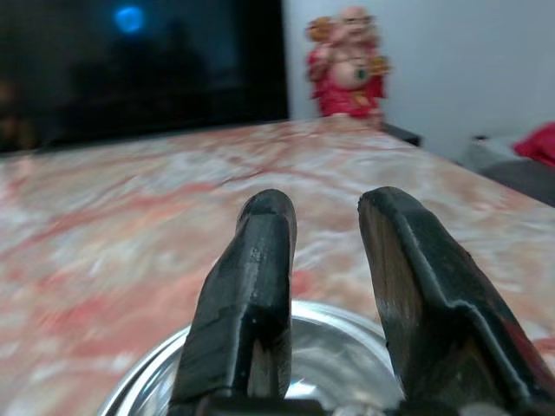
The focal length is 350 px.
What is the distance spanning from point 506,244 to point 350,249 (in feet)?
0.53

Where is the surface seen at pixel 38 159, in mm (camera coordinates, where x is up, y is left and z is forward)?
(121, 600, 844)

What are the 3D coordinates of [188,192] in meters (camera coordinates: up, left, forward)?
(0.023, 0.144, 0.540)

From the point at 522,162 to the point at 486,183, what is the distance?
597mm

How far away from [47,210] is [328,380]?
0.51 m

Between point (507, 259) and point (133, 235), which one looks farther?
point (133, 235)

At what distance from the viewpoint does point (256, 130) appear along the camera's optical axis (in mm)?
894

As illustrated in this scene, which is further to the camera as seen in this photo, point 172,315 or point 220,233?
point 220,233

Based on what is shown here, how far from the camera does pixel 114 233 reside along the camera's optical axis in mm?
443

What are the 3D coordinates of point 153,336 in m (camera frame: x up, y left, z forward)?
(-0.106, 0.104, 0.282)

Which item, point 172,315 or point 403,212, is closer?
point 403,212

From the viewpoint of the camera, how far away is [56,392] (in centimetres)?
24.2

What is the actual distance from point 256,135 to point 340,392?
720 millimetres

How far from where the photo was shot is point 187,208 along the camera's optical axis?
49.1 cm

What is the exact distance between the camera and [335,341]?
8.31 inches

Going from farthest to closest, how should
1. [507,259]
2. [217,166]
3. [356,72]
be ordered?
1. [356,72]
2. [217,166]
3. [507,259]

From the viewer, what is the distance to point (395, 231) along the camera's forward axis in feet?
0.24

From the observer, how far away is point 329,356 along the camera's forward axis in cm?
21.3

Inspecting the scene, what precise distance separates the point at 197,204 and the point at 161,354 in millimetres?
316

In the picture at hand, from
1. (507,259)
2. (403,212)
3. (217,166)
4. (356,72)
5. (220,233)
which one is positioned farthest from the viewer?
(356,72)

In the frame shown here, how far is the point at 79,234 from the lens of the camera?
44.7 cm

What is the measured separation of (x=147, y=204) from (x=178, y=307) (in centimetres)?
24.9

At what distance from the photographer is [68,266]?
15.05 inches
